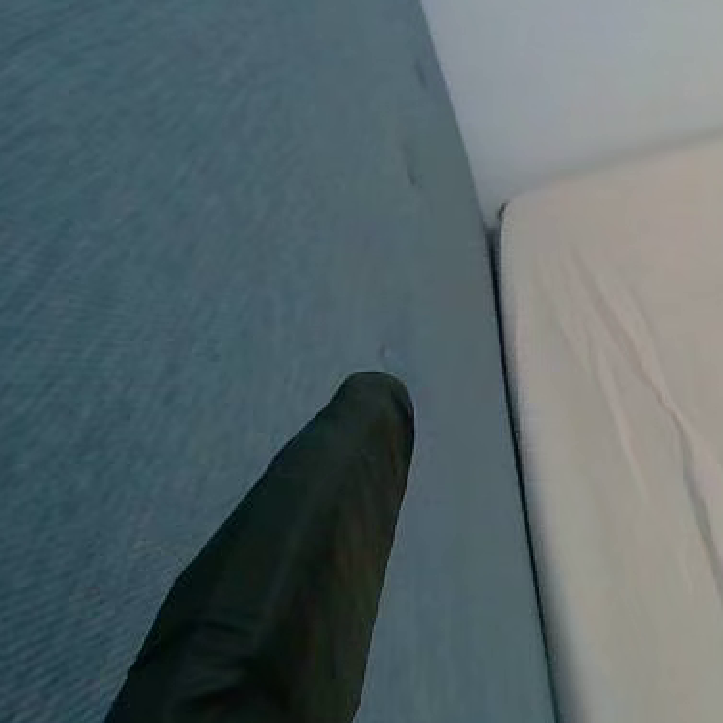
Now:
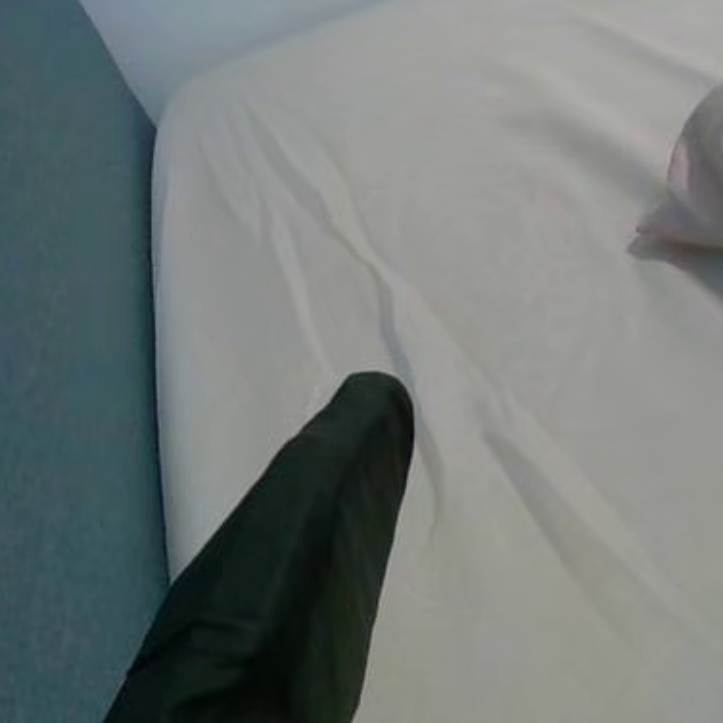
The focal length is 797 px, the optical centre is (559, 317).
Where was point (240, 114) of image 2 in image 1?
[559, 232]
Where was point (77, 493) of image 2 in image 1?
[516, 570]
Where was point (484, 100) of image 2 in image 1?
out of view
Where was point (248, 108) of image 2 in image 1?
[565, 228]
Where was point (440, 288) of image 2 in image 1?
out of view
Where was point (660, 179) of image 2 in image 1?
out of view
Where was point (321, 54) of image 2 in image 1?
[622, 186]
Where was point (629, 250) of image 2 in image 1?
out of view
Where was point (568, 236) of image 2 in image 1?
out of view
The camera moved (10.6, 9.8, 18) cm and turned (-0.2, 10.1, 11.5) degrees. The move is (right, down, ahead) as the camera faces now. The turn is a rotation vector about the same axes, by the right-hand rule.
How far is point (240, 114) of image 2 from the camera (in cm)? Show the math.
Match in image 1: (559, 232)
Lens distortion: small
With the camera's turn undone = (559, 232) rotated by (0.2, -10.1, -11.5) degrees = (400, 244)
Disparity in x = 400 - 240 = 160 px
Pixels from centre = 400 - 559 = -159 px
Depth = (focal length * move right - pixels from centre * move ahead) / disparity = (797 * 10.6 - (-159) * 18) / 160 = (8448.2 - (-2862)) / 160 = 11310.2 / 160 = 70.7 cm
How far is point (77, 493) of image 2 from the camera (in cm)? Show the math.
Match in image 1: (516, 570)
Lens distortion: small
With the camera's turn undone = (516, 570) rotated by (0.2, -10.1, -11.5) degrees = (426, 590)
Disparity in x = 426 - 77 = 349 px
Pixels from centre = 426 - 559 = -133 px
Depth = (focal length * move right - pixels from centre * move ahead) / disparity = (797 * 10.6 - (-133) * 18) / 349 = (8448.2 - (-2394)) / 349 = 10842.2 / 349 = 31.1 cm
